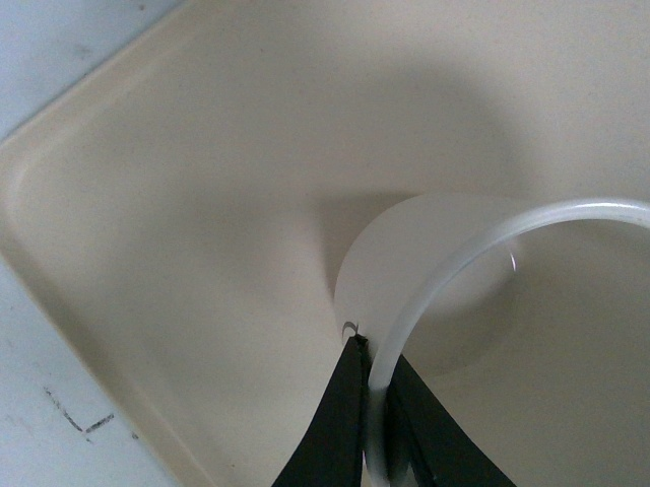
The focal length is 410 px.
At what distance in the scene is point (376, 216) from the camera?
0.172 meters

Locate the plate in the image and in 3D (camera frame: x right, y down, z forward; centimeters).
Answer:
(204, 152), at (-5.0, -4.1, 17.0)

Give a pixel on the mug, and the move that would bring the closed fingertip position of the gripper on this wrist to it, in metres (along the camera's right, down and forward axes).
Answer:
(447,264), offset (0.014, -0.019, -0.027)

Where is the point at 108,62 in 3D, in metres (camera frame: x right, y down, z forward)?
(-0.086, -0.074, 0.159)

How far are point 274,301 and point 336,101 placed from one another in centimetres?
8.8

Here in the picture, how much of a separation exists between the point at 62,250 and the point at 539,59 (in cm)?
21.8

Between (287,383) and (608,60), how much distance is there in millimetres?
193

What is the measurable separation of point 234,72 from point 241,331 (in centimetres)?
11.0

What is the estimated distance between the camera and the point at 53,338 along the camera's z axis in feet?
0.590

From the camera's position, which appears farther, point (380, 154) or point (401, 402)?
point (380, 154)

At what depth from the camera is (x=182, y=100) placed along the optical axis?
168mm

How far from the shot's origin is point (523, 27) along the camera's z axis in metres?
0.165

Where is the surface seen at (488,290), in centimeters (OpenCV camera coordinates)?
(7.1, 1.8, 17.6)

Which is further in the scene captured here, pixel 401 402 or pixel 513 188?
pixel 513 188

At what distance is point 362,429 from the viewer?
0.234ft

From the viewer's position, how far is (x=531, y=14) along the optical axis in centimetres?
16.4

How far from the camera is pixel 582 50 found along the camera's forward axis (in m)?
0.166

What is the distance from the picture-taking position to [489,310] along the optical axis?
0.581 ft
